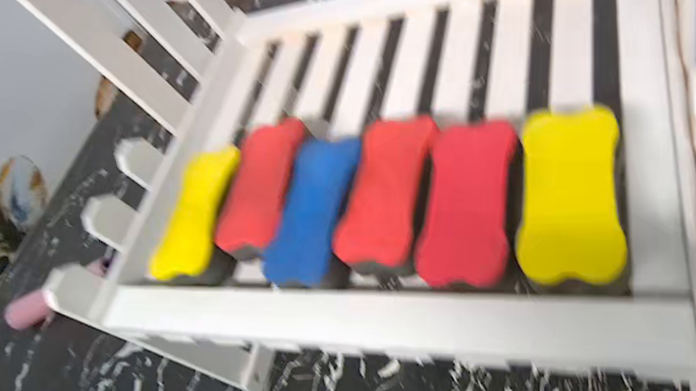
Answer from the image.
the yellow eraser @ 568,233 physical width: 1.3 inches
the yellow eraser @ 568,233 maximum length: 2.6 inches
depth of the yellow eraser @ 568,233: 7.8 inches
